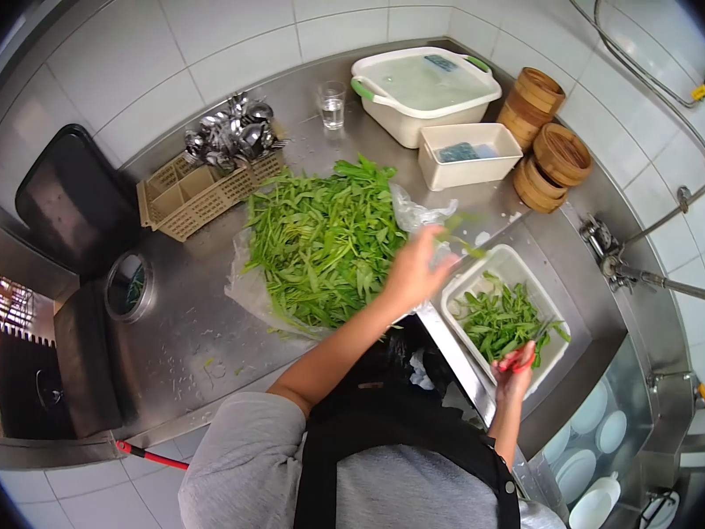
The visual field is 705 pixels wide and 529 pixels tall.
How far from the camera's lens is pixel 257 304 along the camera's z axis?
50.6cm

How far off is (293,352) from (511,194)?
2.413ft

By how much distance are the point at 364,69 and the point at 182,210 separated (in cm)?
62.1

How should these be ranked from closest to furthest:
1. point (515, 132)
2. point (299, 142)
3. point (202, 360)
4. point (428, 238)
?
point (428, 238), point (202, 360), point (515, 132), point (299, 142)

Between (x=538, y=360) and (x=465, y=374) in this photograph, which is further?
(x=538, y=360)

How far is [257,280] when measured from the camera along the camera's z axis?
1.723 ft

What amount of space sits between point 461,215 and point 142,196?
83.5cm

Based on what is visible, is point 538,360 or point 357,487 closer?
point 357,487

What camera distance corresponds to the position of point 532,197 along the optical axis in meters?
0.621

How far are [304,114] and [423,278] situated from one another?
692mm

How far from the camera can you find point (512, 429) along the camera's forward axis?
34.0 centimetres

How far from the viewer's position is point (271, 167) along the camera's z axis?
2.075ft

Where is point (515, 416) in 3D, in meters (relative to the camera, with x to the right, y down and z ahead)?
(0.281, 0.262, 0.352)

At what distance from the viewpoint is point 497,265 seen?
0.776 meters

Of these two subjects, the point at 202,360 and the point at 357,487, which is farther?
the point at 202,360

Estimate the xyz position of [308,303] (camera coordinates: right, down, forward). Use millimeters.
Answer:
(-79, 69, 478)

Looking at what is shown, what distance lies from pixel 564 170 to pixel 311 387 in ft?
2.393

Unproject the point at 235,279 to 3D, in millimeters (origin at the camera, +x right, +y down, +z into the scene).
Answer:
(-249, 33, 539)

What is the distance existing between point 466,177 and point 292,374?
638 mm

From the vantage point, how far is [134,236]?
25.38 inches

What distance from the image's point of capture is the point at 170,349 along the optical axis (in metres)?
0.541

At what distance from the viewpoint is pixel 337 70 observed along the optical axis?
750mm

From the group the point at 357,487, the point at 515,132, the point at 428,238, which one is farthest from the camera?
the point at 515,132
